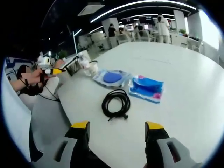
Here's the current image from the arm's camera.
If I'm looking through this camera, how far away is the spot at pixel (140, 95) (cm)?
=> 25.9cm
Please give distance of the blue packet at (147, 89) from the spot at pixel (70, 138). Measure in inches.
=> 10.7in
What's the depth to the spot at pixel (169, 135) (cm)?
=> 13.1cm
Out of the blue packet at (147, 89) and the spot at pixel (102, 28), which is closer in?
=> The blue packet at (147, 89)
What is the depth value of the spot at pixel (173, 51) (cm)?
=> 48.3cm
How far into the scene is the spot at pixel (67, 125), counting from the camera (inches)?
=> 10.1in
